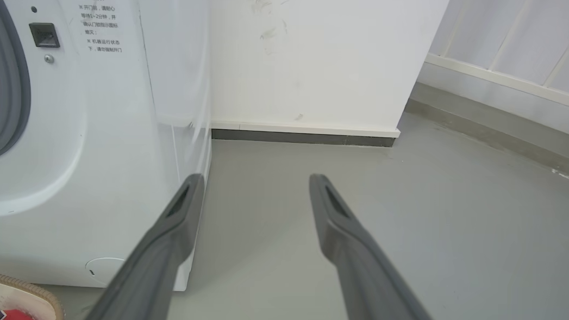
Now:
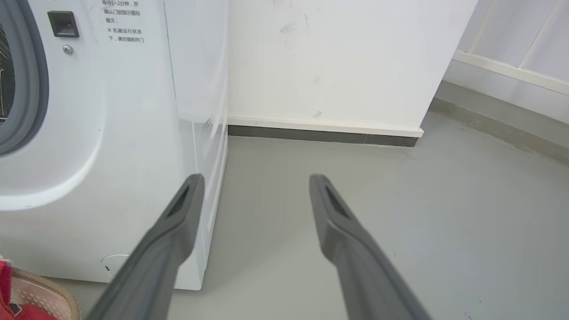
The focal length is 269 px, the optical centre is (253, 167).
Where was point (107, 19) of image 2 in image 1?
[87, 31]
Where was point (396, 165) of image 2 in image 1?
[375, 165]
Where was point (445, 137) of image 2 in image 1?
[422, 137]
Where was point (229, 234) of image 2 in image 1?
[214, 236]
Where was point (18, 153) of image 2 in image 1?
[0, 159]
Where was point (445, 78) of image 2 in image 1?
[420, 80]
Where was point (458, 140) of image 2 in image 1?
[433, 139]
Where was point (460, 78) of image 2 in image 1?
[434, 80]
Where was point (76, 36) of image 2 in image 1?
[57, 46]
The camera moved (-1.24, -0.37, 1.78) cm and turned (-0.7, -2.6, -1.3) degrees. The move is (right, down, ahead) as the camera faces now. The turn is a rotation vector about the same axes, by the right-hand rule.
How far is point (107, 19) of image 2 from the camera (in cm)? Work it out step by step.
Same point in image 1: (87, 31)
Lens distortion: small
With the camera's turn undone = (87, 31) rotated by (0.7, 2.6, 1.3) degrees = (106, 27)
Parallax in y = 27 - 19 = 8 px, too small to triangulate
Depth ≈ 21.8 cm
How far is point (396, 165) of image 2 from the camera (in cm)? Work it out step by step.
Same point in image 1: (375, 165)
Lens distortion: small
With the camera's turn undone = (375, 165) rotated by (0.7, 2.6, 1.3) degrees = (390, 165)
Parallax in x = 390 - 396 = -6 px, too small to triangulate
Depth ≈ 89.0 cm
